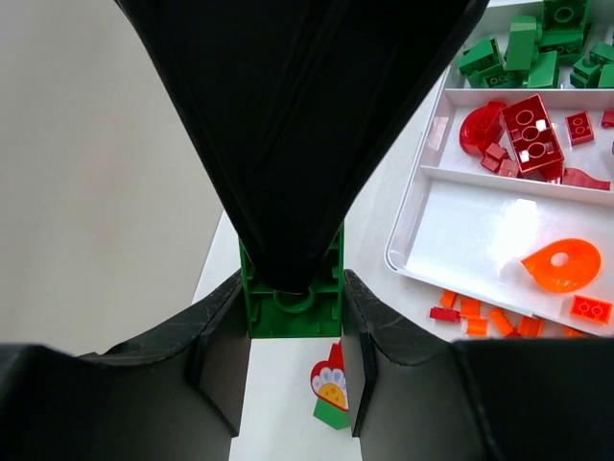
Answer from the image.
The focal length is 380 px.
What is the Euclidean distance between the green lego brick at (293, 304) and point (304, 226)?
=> roughly 4.4 centimeters
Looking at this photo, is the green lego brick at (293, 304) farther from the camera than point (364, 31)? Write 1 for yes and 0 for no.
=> 1
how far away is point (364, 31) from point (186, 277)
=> About 54.2 centimeters.
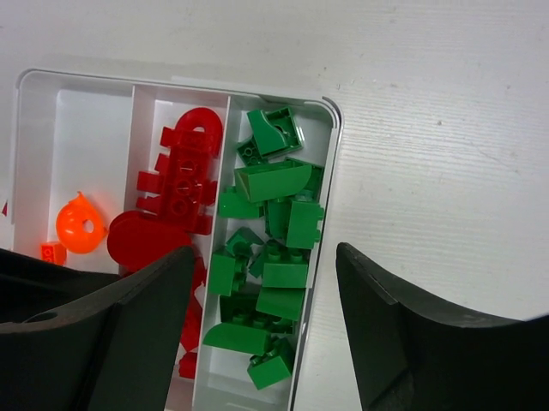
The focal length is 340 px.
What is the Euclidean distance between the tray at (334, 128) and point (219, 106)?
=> roughly 10.4 centimeters
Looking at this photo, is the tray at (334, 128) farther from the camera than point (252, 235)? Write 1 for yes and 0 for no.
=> 0
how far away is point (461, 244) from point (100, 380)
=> About 27.3 centimeters.
